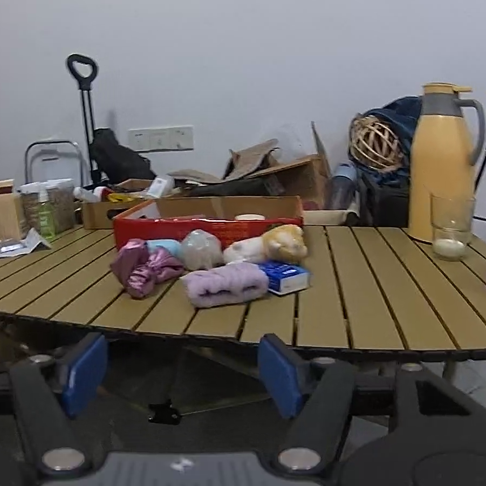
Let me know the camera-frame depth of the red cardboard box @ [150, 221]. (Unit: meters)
0.678m.

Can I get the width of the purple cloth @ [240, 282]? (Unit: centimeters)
4.5cm.

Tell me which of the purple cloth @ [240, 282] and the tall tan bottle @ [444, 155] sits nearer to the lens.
The purple cloth.

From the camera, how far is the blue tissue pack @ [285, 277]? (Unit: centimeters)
50.0cm.

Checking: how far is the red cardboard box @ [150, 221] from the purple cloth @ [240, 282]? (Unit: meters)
0.245m.

